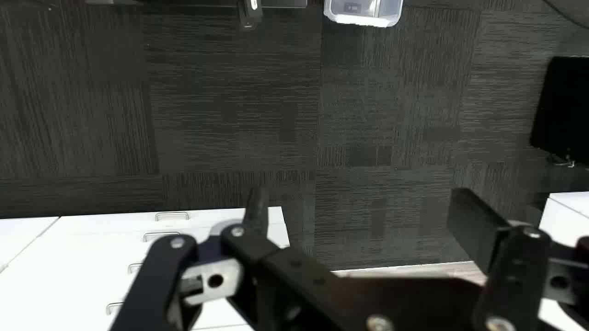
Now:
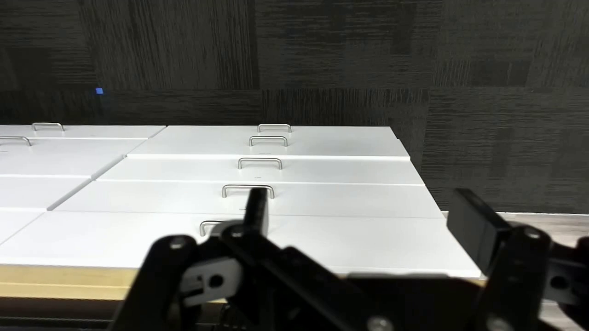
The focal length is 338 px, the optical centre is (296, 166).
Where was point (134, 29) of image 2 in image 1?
[22, 121]
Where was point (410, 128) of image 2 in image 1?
[302, 202]
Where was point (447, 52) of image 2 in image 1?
[326, 140]
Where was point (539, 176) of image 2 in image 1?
[410, 235]
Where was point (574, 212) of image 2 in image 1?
[440, 262]
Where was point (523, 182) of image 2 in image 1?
[398, 241]
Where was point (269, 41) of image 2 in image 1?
[166, 132]
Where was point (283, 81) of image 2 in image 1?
[182, 166]
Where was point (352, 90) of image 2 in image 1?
[248, 173]
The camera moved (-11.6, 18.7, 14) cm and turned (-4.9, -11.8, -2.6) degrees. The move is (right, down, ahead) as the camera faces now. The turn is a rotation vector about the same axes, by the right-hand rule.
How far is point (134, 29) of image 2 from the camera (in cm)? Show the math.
In image 1: (22, 121)
Lens distortion: small
With the camera's turn undone = (22, 121) rotated by (4.9, 11.8, 2.6) degrees = (122, 89)
Parallax in y = 89 - 29 = 60 px
Pixels from centre = 89 - 166 = -77 px
Depth = (focal length * move down - pixels from centre * move ahead) / parallax = (338 * 18.7 - (-77) * 14) / 60 = (6320.6 - (-1078)) / 60 = 7398.6 / 60 = 123.3 cm
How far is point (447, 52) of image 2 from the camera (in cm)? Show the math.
In image 1: (326, 140)
Lens distortion: small
With the camera's turn undone = (326, 140) rotated by (4.9, 11.8, 2.6) degrees = (401, 112)
Parallax in y = 112 - 52 = 60 px
Pixels from centre = 112 - 166 = -54 px
Depth = (focal length * move down - pixels from centre * move ahead) / parallax = (338 * 18.7 - (-54) * 14) / 60 = (6320.6 - (-756)) / 60 = 7076.6 / 60 = 117.9 cm
